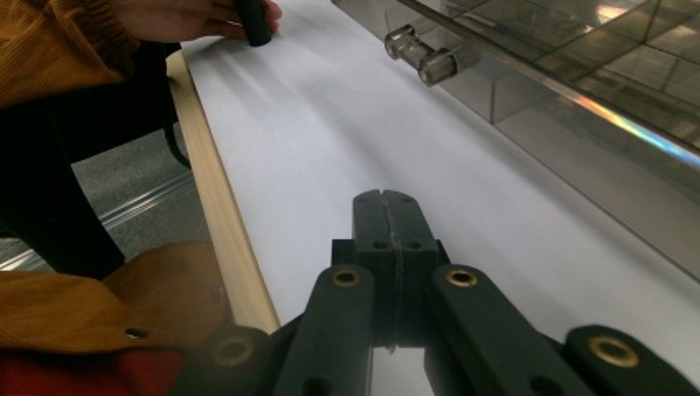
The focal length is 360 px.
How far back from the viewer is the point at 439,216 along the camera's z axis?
0.597 feet

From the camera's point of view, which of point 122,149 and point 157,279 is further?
point 122,149

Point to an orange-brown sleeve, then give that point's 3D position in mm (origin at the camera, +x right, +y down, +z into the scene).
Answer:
(48, 42), at (-224, -116, 266)

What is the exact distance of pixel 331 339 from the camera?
2.18 inches

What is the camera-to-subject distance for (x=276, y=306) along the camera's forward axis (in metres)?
0.168

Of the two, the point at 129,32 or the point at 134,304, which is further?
the point at 134,304

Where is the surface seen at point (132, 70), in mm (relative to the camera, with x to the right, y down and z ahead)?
(-210, -124, 345)

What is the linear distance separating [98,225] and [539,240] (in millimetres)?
446

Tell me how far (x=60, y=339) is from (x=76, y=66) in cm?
20.6

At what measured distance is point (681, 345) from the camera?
127 millimetres

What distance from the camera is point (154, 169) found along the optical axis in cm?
143.8

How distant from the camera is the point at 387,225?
0.091 meters

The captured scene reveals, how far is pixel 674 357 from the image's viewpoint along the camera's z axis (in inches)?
4.91

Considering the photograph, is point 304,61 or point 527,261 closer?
point 527,261

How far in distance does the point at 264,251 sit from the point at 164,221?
119.6cm

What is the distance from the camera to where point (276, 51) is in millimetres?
341

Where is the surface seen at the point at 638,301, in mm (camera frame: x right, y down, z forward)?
(112, 40, 138)

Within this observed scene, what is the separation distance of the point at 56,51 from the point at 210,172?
0.492ft
